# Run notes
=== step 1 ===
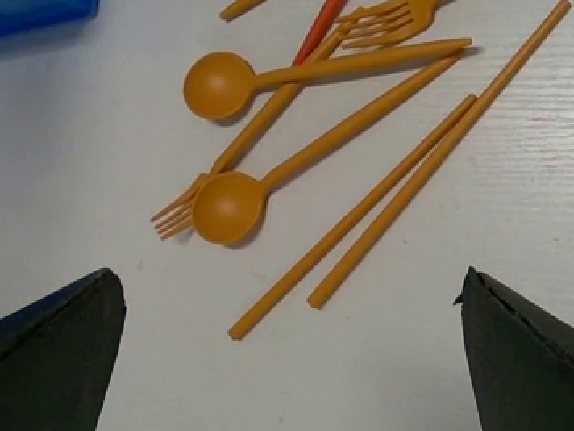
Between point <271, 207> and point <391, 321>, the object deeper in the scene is point <271, 207>.
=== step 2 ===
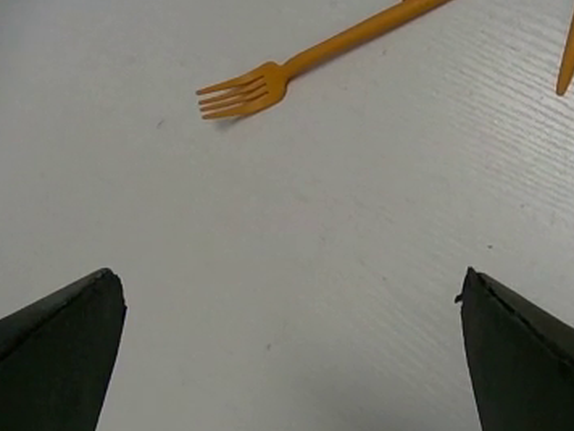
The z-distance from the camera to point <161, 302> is 36.1 centimeters.
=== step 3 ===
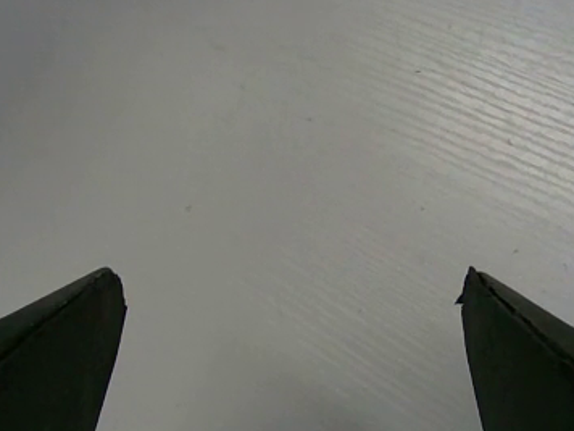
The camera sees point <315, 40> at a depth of 28.5 centimeters.
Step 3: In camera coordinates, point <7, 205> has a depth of 34.6 centimeters.
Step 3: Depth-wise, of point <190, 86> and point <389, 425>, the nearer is point <389, 425>.
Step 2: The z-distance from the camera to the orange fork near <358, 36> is 31.2 centimeters.
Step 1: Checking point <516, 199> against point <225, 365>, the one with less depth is point <516, 199>.
